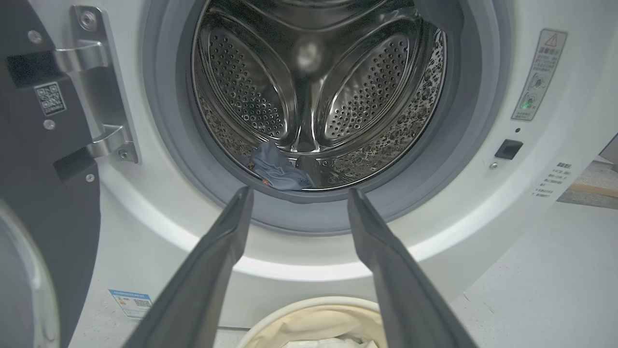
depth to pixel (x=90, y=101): 196 millimeters.
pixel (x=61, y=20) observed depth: 159 millimeters.
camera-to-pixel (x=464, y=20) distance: 191 millimeters.
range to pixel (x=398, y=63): 505 millimeters.
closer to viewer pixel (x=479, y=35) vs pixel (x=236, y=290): Pixel (x=479, y=35).
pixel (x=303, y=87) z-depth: 548 millimeters.
